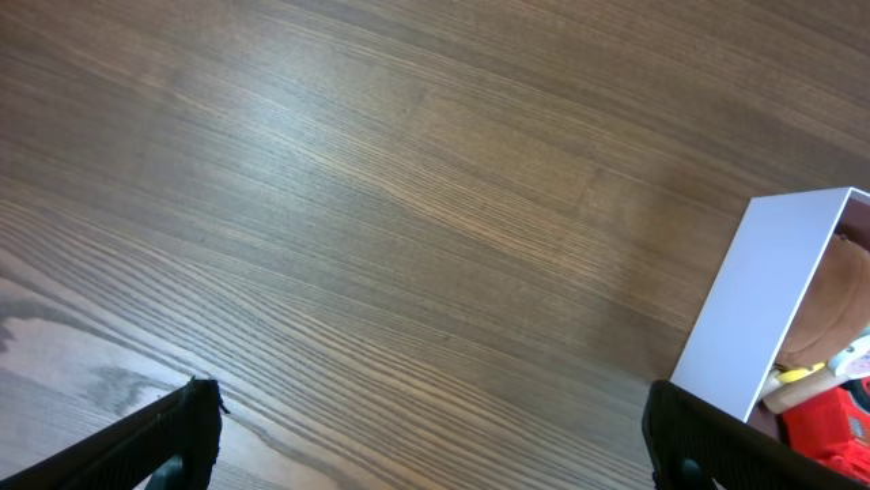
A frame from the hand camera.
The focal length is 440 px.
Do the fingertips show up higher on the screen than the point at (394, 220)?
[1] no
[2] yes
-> 1
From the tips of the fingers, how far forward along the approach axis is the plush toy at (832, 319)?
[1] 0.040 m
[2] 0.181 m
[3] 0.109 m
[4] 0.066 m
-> 2
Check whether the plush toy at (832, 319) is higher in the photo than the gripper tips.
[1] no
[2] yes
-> 2
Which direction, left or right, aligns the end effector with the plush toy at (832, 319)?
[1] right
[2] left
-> 1
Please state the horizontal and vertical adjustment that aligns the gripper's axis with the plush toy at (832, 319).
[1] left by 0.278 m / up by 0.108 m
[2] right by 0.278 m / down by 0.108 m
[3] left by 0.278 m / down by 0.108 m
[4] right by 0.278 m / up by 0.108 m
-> 2
